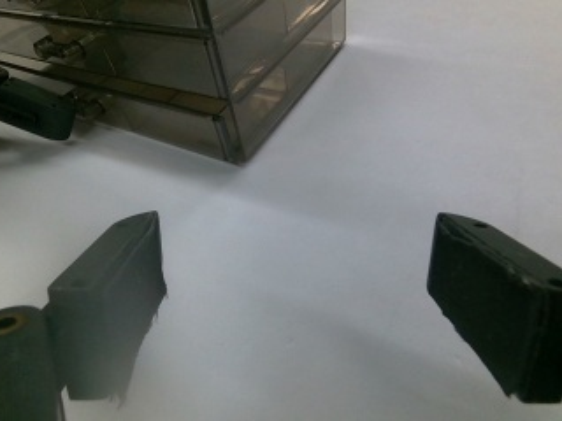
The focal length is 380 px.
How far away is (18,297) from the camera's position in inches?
6.54

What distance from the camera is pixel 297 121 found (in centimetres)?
21.9

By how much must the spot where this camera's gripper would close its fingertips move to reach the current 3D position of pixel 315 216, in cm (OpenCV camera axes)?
(1.2, -0.4, 6.2)

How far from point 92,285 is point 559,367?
0.270 ft

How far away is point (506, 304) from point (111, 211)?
0.585 ft

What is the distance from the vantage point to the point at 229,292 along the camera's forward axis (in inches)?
6.10

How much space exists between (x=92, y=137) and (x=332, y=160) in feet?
0.507

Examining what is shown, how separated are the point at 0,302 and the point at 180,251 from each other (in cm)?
8.5

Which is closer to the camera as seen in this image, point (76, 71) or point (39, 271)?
point (39, 271)

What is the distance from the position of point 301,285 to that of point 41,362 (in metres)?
0.111

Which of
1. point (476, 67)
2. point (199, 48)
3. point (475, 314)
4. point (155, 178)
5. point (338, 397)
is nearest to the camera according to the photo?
point (475, 314)

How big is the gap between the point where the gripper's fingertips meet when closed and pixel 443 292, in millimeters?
43

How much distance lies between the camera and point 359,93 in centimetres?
22.8

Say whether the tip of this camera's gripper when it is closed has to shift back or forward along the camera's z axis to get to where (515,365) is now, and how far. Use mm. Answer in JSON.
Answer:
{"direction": "back", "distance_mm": 40}

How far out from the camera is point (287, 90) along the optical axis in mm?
215

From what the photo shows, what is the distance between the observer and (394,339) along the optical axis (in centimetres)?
13.5

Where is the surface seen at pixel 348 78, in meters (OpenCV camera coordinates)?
(0.042, -0.083, 0.240)

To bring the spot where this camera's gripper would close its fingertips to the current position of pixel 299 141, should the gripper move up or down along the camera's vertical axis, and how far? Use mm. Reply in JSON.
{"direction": "up", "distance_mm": 44}

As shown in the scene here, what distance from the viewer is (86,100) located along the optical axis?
0.758ft

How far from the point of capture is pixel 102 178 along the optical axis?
0.212 metres

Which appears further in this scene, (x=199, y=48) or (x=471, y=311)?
(x=199, y=48)

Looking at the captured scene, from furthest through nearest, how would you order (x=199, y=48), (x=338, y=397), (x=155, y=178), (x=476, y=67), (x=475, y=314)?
(x=476, y=67) → (x=155, y=178) → (x=199, y=48) → (x=338, y=397) → (x=475, y=314)

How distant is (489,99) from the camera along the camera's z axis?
0.688ft

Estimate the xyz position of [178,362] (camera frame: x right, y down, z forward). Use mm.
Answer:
(-38, 56, 139)

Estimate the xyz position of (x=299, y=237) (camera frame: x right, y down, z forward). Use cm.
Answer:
(0.8, 1.2, 16.8)

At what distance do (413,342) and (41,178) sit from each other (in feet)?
0.712

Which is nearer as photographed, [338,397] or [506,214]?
[338,397]
